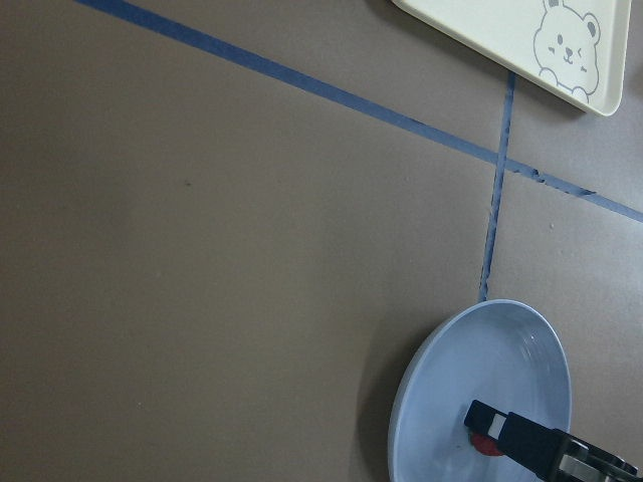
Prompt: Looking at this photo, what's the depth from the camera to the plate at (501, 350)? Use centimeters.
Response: 39.3 cm

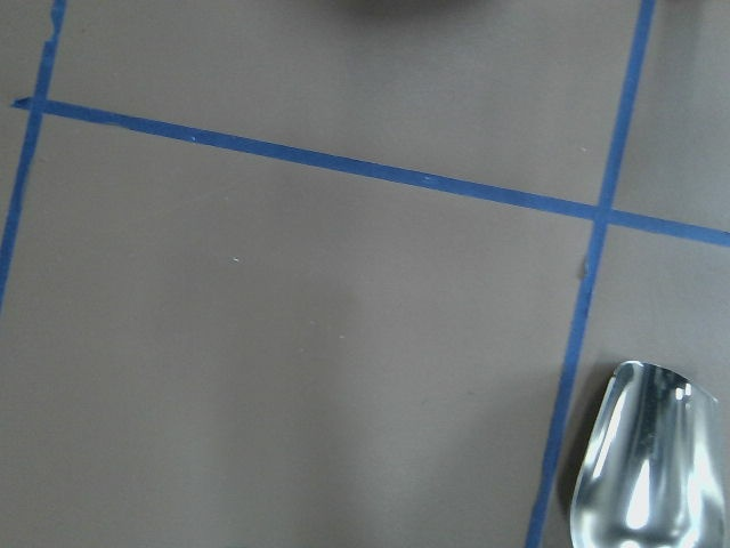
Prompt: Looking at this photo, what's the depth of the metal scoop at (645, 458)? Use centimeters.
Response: 34.6 cm

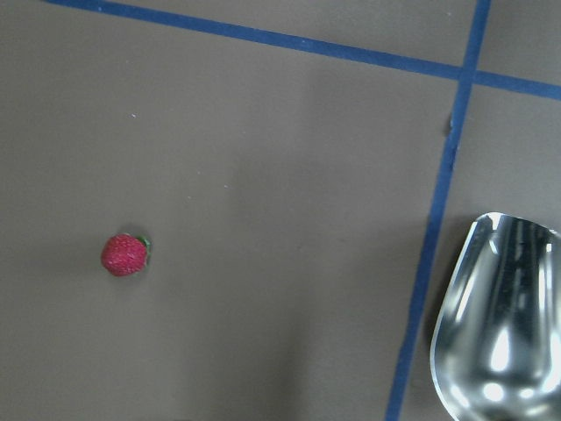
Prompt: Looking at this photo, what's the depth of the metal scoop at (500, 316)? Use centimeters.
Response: 27.7 cm

